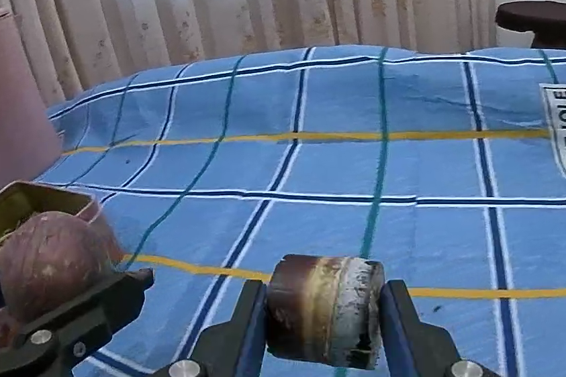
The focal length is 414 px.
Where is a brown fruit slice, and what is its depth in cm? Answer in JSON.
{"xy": [323, 311], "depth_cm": 10.8}
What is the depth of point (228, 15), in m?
1.22
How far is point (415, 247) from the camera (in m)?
0.23
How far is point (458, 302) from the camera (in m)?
0.19
